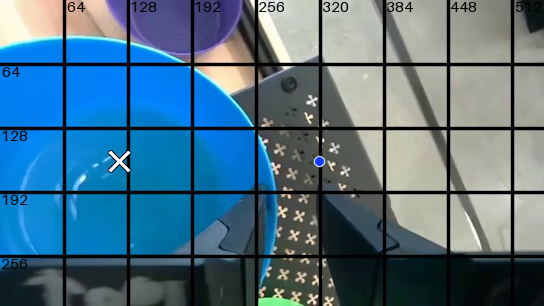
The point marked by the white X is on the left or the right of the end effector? Left
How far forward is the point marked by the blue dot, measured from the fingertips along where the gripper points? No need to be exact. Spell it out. Six centimetres
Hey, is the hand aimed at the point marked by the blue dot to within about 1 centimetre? No
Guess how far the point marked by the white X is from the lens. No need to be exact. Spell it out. Thirteen centimetres
